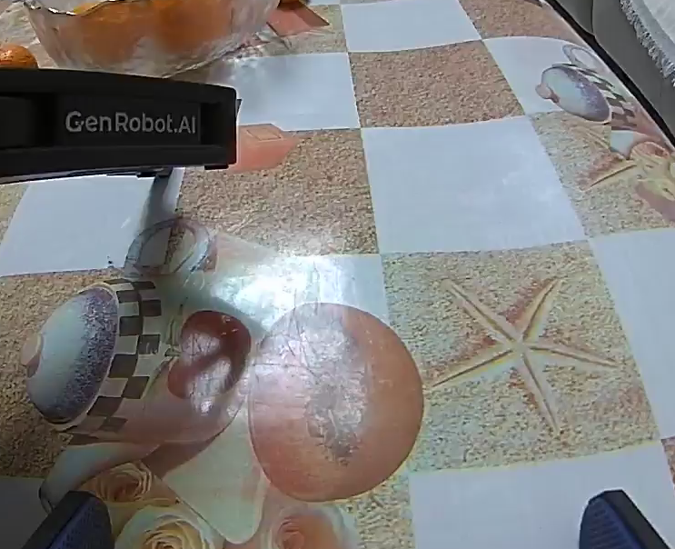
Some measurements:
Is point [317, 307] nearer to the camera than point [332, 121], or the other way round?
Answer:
point [317, 307]
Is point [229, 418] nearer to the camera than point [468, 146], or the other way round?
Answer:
point [229, 418]
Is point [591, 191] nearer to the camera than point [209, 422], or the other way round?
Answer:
point [209, 422]
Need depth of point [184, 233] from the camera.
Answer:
6.6 inches
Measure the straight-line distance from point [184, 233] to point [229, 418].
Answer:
2.6 inches
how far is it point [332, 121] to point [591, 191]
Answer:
3.8 inches
